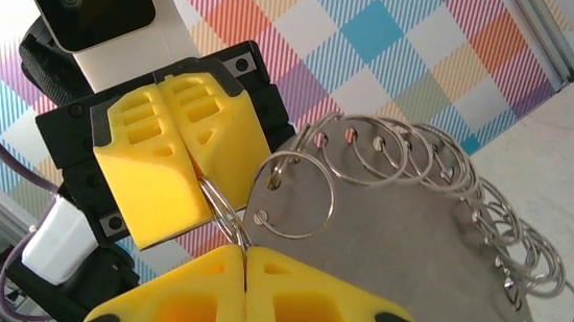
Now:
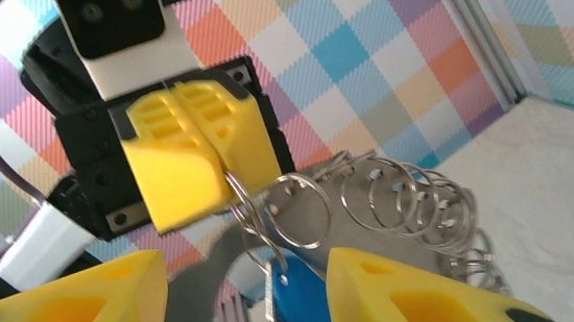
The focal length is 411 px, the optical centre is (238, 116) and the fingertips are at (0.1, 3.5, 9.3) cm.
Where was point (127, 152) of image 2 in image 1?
[100, 161]
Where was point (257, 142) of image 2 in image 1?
[244, 147]
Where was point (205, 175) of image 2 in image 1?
[179, 189]
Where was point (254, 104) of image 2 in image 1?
[246, 100]
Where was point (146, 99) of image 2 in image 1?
[131, 95]
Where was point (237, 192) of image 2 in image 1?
[216, 206]
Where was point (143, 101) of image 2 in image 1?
[127, 98]
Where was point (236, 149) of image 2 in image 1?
[217, 157]
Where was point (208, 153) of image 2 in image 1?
[182, 164]
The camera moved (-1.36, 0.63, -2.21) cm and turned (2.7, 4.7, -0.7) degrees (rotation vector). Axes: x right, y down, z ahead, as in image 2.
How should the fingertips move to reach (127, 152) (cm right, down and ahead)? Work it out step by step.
In image 1: (100, 161)
Lens distortion: small
Without the rotation = (100, 161) rotated by (-2.7, -4.7, 0.7) degrees = (60, 181)
Disparity in x = 60 - 127 = -67 px
Pixels from centre = 60 - 238 = -178 px
Depth = (focal length * move right - pixels from centre * move ahead) / disparity = (411 * (-1.36) - (-178) * (-2.21)) / (-67) = (-558.96 - 393.38) / (-67) = -952.34 / (-67) = 14.2 cm
Right of the camera = (x - centre x) * depth / focal length = (127 - 238) * 14.2 / 411 = -3.8 cm
Down from the camera = (y - centre y) * depth / focal length = (152 - 116) * 14.2 / 411 = 1.2 cm
From the fingertips = (right, down, depth) - fingertips = (-3.8, 1.2, 14.2) - (0.1, 3.5, 9.3) = (-3.9, -2.3, 4.9) cm
Would closing now pinch that exact spot? no
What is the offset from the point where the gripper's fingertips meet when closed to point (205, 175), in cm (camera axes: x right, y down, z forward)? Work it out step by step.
In image 1: (179, 189)
Lens distortion: small
Without the rotation = (179, 189) rotated by (-2.7, -4.7, 0.7) degrees = (142, 210)
Disparity in x = 142 - 205 = -63 px
Pixels from centre = 142 - 238 = -96 px
Depth = (focal length * move right - pixels from centre * move ahead) / disparity = (411 * (-1.36) - (-96) * (-2.21)) / (-63) = (-558.96 - 212.16) / (-63) = -771.12 / (-63) = 12.2 cm
Right of the camera = (x - centre x) * depth / focal length = (205 - 238) * 12.2 / 411 = -1.0 cm
Down from the camera = (y - centre y) * depth / focal length = (175 - 116) * 12.2 / 411 = 1.8 cm
From the fingertips = (right, down, depth) - fingertips = (-1.0, 1.8, 12.2) - (0.1, 3.5, 9.3) = (-1.1, -1.7, 2.9) cm
Would closing now pinch that exact spot? no
